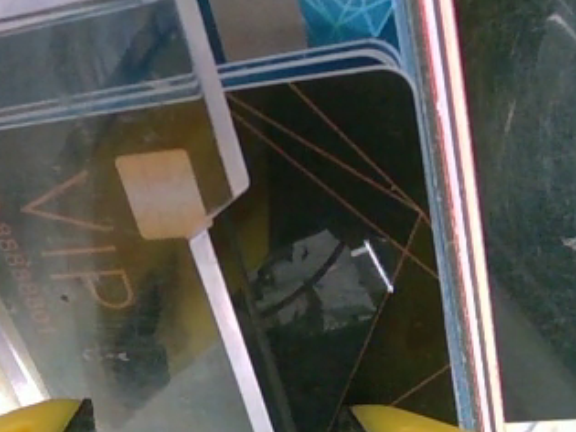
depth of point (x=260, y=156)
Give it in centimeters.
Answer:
7.3 centimeters
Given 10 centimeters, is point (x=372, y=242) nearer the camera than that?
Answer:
Yes
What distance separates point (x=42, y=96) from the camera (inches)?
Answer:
2.9 inches
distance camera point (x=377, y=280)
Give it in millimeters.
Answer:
80 millimeters
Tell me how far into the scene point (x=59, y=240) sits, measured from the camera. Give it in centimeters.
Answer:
8.3 centimeters
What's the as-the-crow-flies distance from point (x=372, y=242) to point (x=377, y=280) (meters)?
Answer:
0.005 meters
